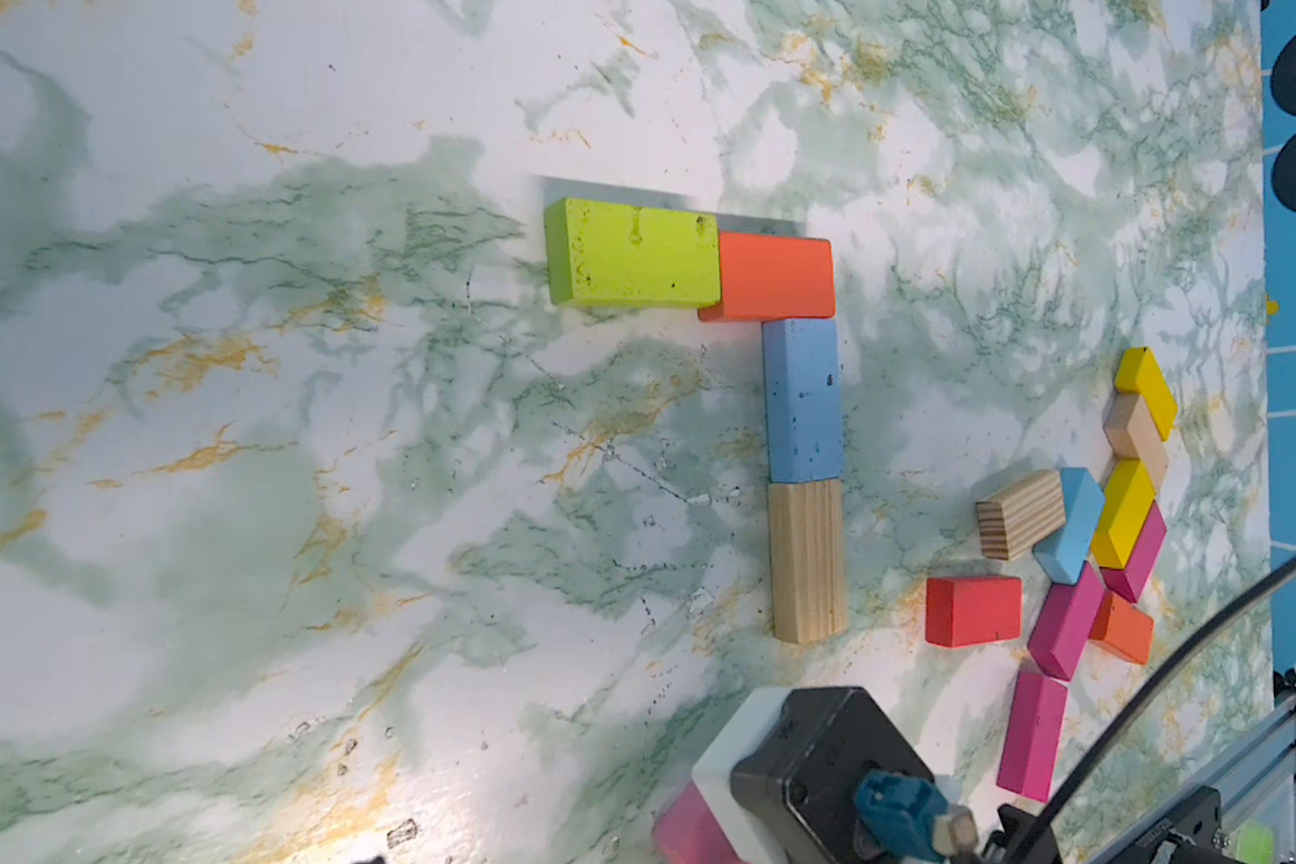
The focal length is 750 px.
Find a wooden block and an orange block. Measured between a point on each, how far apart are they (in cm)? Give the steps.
Wooden block: pixel (798, 507), depth ≈ 29.5 cm
Orange block: pixel (776, 270), depth ≈ 28.4 cm
Difference in the image plane ≈ 8.5 cm
Depth difference = 29.5 − 28.4 = 1.1 cm
Straight-line distance = √(difference in the image plane² + depth difference²) = √(8.5² + 1.1²) = 8.6 cm
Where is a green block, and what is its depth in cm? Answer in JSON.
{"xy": [627, 256], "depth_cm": 24.5}
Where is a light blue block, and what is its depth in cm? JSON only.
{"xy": [806, 432], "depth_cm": 29.6}
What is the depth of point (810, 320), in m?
0.30
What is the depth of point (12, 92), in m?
0.17
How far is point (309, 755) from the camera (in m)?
0.20
